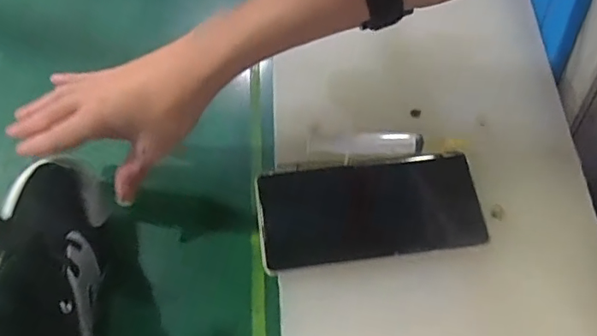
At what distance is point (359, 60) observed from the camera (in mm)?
444

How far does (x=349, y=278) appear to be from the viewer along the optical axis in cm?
37.6

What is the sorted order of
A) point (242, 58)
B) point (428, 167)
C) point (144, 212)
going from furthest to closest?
1. point (144, 212)
2. point (428, 167)
3. point (242, 58)

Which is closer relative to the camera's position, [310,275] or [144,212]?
[310,275]

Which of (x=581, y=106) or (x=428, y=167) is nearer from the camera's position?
(x=428, y=167)

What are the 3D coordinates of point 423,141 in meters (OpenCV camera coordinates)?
(0.096, -0.021, 0.406)

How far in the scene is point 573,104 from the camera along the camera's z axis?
0.452m

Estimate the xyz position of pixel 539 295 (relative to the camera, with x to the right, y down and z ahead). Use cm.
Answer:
(17.7, 9.3, 38.8)

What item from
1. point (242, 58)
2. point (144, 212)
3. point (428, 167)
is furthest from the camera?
point (144, 212)

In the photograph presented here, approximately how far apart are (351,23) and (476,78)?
6.03 inches

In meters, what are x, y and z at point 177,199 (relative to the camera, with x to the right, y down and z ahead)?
(-0.105, 0.027, 0.455)

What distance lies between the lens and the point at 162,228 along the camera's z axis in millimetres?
441

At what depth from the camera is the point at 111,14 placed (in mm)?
558

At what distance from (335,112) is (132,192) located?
0.172 meters

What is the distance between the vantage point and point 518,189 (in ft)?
1.308

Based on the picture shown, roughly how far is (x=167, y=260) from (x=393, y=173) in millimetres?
193

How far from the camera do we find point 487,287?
39.2 centimetres

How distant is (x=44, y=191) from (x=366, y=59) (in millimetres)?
279

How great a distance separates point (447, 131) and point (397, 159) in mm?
55

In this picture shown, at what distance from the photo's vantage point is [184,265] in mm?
425

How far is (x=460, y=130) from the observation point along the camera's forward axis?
43.2 centimetres

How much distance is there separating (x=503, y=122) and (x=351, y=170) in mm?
138
